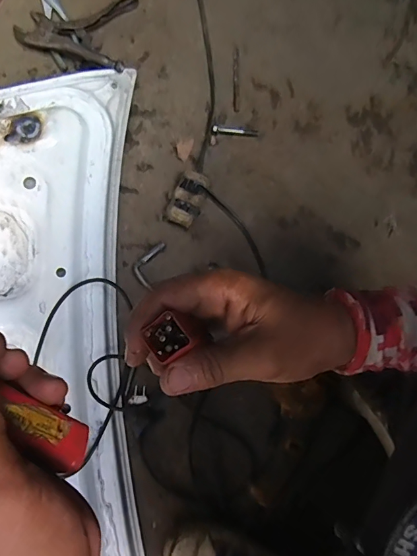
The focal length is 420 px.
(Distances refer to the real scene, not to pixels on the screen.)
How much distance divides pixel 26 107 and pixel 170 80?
25.5cm

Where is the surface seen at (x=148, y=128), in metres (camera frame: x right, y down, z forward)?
(-0.109, -0.254, 0.733)

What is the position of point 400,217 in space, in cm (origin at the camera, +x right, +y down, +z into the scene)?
(31.5, -9.7, 75.3)

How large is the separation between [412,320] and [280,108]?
1.996ft

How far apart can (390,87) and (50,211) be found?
0.640 meters

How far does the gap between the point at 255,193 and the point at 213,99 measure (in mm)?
195

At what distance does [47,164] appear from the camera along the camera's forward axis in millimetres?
642

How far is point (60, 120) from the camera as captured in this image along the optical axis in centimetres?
65.7

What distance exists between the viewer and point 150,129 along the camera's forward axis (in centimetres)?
73.4

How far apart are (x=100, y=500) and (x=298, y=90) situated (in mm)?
771

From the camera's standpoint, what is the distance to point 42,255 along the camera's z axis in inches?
24.80

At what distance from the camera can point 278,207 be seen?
28.53 inches

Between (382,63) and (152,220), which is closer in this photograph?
(152,220)

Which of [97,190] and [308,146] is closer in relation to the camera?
[97,190]

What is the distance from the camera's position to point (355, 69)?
2.694 feet

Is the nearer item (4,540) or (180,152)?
(4,540)

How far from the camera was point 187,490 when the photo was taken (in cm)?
58.8

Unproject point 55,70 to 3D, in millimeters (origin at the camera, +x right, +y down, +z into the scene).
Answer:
(-276, -363, 738)

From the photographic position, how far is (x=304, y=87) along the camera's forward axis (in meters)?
0.808

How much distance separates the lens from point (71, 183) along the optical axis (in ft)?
2.135

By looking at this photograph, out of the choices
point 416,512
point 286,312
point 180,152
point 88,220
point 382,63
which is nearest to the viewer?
point 286,312

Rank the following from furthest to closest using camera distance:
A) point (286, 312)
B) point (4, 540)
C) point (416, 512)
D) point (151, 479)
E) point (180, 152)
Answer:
1. point (180, 152)
2. point (151, 479)
3. point (416, 512)
4. point (286, 312)
5. point (4, 540)

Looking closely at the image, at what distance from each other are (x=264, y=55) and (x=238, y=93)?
0.346ft
